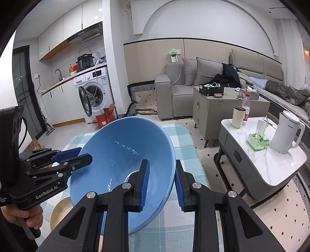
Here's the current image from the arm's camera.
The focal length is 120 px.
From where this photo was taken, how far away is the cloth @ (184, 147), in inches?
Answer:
18.1 inches
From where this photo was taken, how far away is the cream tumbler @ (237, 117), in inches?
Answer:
25.0 inches
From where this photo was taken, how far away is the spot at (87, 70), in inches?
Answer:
52.3 inches
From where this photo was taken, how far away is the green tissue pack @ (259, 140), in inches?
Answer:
19.0 inches
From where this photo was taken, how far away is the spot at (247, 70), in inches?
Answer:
62.5 inches
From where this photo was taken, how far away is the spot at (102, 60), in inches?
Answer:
53.2 inches
